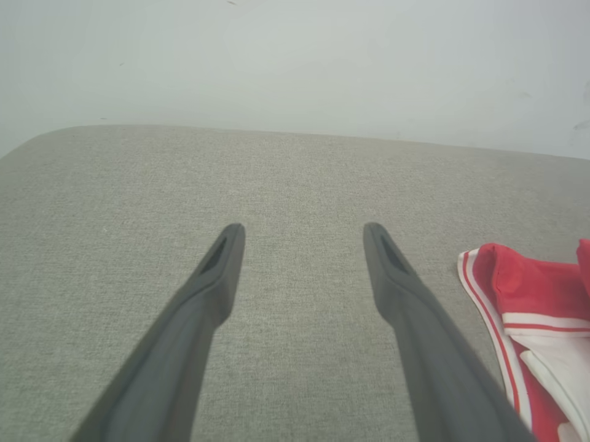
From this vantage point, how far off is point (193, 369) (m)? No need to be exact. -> 0.07m.
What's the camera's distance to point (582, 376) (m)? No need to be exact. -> 0.20m.
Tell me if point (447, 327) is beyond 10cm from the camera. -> No.
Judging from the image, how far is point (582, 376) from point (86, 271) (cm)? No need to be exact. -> 39cm.
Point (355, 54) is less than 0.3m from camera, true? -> No.
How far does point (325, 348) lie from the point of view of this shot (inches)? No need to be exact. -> 9in.
